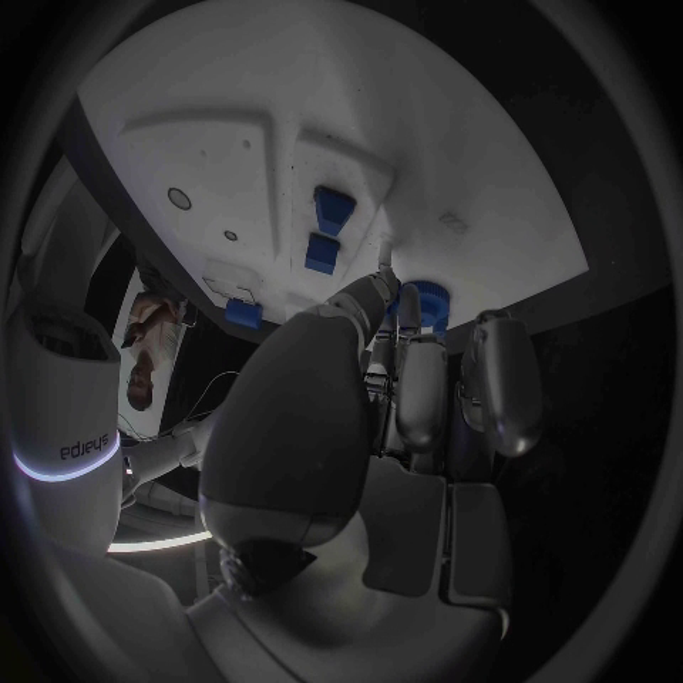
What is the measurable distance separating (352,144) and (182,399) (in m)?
1.921

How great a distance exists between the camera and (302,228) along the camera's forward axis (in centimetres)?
12.2

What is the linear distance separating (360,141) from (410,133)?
0.078ft

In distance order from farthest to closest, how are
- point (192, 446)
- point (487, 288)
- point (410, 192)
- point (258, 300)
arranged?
point (192, 446) > point (258, 300) > point (487, 288) > point (410, 192)

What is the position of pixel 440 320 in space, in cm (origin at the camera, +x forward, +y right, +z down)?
(17.0, 9.3, -1.7)

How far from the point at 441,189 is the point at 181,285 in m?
0.427

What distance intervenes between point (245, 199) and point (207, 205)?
3.6cm

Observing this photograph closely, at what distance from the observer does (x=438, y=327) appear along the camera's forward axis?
7.01 inches

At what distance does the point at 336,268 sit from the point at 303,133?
3.67 inches

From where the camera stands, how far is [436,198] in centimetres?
8.9

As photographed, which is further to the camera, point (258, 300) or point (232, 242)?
point (258, 300)

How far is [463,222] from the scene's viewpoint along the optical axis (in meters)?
0.096

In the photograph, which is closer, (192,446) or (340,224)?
(340,224)

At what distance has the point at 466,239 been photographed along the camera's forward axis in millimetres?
106

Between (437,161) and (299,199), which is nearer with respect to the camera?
(437,161)

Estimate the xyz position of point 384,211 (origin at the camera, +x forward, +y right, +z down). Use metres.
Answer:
(0.107, 0.026, -0.065)

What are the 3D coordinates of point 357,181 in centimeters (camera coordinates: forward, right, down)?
(8.5, 0.7, -6.6)

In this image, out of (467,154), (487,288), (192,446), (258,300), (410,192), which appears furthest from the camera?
(192,446)

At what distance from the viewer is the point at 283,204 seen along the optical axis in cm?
11.4

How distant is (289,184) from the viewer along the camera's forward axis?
0.329 feet

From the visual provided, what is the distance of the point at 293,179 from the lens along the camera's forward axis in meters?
0.088

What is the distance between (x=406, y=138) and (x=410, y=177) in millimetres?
19

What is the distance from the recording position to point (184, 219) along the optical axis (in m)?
0.119
